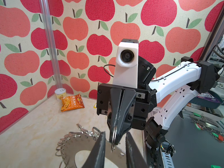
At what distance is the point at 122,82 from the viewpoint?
0.599 ft

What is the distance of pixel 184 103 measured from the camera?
37.0cm

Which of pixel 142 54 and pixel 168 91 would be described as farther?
pixel 142 54

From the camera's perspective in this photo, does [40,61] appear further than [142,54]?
Yes

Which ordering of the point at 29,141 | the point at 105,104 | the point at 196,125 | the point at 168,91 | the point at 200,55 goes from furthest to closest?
the point at 196,125 > the point at 200,55 > the point at 29,141 > the point at 168,91 > the point at 105,104

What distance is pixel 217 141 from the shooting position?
0.528 metres

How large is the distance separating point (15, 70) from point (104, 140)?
28.26 inches

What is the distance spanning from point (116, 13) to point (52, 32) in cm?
47.8

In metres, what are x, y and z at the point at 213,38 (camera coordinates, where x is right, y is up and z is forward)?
(0.542, 0.227, 0.479)

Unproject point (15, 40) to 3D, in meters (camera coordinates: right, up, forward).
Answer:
(-0.523, 0.225, 0.527)

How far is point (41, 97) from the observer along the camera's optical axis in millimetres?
735

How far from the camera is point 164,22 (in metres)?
0.519

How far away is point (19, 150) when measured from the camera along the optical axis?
435 millimetres

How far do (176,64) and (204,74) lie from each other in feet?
1.058

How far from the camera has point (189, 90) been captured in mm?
350

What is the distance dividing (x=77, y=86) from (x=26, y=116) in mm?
371

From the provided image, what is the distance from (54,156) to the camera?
1.394 ft

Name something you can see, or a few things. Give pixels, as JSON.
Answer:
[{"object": "keyring", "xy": [76, 146]}]
